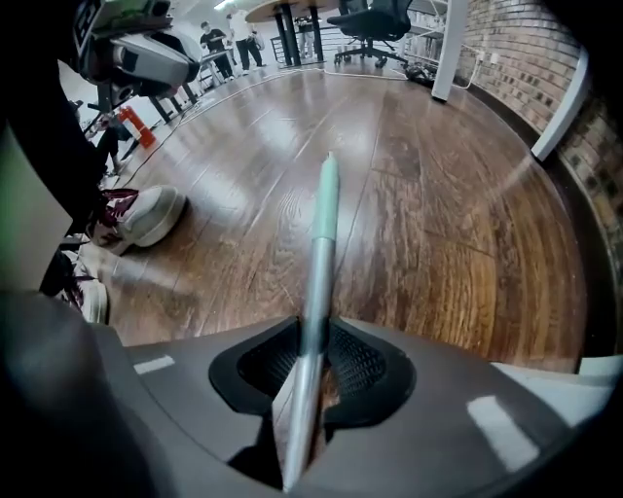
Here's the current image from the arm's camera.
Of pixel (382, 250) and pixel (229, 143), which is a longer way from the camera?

Pixel (229, 143).

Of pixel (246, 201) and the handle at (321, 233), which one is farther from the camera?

Pixel (246, 201).

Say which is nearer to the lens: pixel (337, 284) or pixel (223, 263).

Pixel (337, 284).

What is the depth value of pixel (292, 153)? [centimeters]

About 19.1 centimetres.

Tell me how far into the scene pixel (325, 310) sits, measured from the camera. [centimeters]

About 11.4 centimetres.

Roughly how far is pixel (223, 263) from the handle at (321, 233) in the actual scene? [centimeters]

About 10.5 centimetres.

